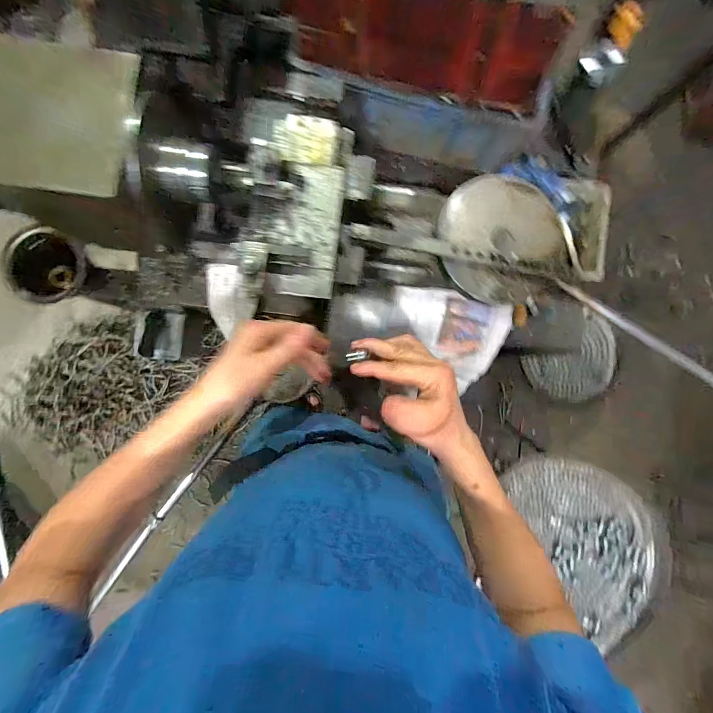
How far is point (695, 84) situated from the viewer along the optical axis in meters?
1.354

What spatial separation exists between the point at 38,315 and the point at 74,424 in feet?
1.311

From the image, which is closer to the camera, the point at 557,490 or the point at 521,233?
the point at 521,233

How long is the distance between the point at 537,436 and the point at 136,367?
1435 millimetres

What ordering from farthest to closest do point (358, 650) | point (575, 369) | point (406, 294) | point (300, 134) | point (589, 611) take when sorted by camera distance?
point (575, 369) > point (589, 611) > point (406, 294) > point (300, 134) > point (358, 650)

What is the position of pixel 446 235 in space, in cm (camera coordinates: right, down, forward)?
(13.5, -18.2, 54.0)

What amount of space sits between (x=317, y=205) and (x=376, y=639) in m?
0.452

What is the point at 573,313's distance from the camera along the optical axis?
53.43 inches

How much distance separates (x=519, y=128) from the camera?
0.595 meters

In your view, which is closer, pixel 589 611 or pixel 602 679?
pixel 602 679

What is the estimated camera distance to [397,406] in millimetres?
310

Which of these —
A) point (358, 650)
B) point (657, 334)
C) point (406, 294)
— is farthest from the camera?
point (657, 334)

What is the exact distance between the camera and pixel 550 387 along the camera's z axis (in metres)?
1.380

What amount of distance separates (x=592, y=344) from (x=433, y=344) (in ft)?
3.387

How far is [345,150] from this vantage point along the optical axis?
21.02 inches

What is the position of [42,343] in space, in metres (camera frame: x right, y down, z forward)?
(-1.076, -0.045, 1.233)

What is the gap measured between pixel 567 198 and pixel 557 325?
2.771 feet

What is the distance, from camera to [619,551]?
71.0 cm

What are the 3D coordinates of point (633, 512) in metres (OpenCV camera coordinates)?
(0.551, 0.309, 0.715)

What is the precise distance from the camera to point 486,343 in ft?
2.205

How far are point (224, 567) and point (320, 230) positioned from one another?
386 mm

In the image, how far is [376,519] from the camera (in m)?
0.305

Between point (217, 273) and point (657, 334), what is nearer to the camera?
point (217, 273)
